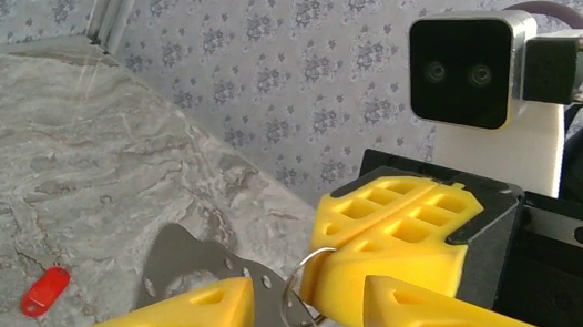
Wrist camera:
Of the red-headed key and the tabletop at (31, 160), the more distant from the viewpoint is the tabletop.
The estimated width of the red-headed key is 1.0 in.
